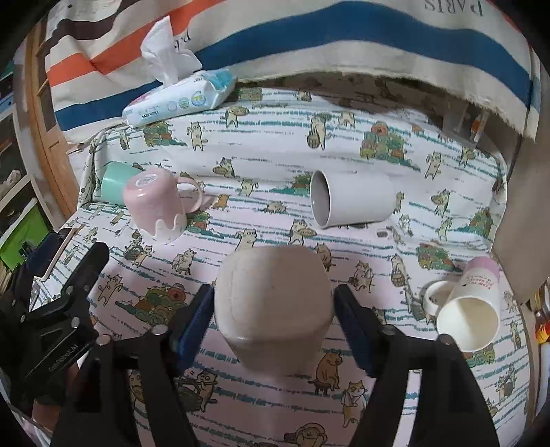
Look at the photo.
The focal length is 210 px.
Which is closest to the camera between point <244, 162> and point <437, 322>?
point <437, 322>
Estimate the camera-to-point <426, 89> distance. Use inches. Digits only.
11.4
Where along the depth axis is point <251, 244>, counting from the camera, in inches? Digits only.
11.0
